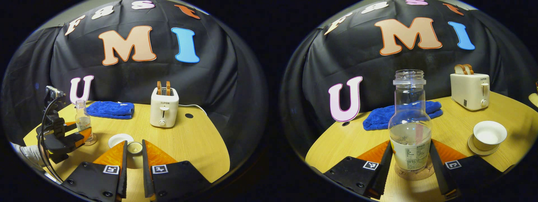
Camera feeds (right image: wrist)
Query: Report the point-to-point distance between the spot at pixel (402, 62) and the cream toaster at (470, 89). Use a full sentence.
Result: Going straight from the spot at pixel (402, 62) to the cream toaster at (470, 89) covers 35.5 cm.
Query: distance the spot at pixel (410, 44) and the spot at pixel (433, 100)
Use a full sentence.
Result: The real-world distance between the spot at pixel (410, 44) and the spot at pixel (433, 100) is approximately 37.9 cm.
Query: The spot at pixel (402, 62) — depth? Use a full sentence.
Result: The image puts the spot at pixel (402, 62) at a depth of 43.7 cm.
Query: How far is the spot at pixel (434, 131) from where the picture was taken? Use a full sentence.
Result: Along the camera's viewing axis, the spot at pixel (434, 131) is 23.9 cm out.
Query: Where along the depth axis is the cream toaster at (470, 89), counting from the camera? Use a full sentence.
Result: From the viewpoint of this photo, the cream toaster at (470, 89) is 26.3 cm away.
